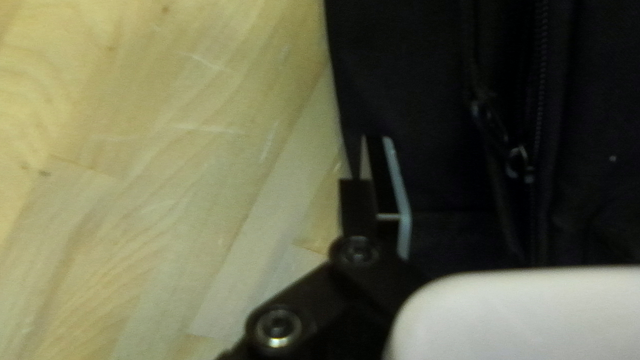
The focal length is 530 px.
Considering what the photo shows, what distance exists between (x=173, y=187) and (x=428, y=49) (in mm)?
120

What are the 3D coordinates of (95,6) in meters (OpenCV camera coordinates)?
(-0.079, -0.061, 0.181)

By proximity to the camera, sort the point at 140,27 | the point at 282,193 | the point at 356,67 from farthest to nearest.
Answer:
the point at 282,193 → the point at 356,67 → the point at 140,27

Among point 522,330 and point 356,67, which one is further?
point 356,67

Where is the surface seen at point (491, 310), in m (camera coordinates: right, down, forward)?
(0.027, 0.021, 0.084)

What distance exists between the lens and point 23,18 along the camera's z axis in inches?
6.76

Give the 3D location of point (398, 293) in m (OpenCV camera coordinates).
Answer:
(0.015, 0.022, 0.102)

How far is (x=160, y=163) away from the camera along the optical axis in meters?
0.21

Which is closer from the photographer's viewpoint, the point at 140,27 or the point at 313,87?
the point at 140,27

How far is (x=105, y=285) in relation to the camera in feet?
0.71

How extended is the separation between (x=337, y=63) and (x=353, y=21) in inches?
0.77

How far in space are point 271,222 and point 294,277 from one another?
0.115ft

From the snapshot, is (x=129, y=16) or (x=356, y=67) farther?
(x=356, y=67)

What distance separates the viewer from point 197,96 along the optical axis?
8.29 inches

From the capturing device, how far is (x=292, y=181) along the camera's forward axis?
0.809 feet

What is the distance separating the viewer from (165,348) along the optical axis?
0.787 ft

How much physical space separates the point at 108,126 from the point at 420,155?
0.13m

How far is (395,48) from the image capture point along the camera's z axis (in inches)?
8.60

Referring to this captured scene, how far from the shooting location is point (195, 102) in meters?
0.21

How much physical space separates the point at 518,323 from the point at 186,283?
180 millimetres

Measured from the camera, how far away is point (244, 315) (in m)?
0.26

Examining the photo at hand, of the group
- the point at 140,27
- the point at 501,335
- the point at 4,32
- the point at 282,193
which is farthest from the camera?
the point at 282,193

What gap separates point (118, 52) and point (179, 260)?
0.299 ft
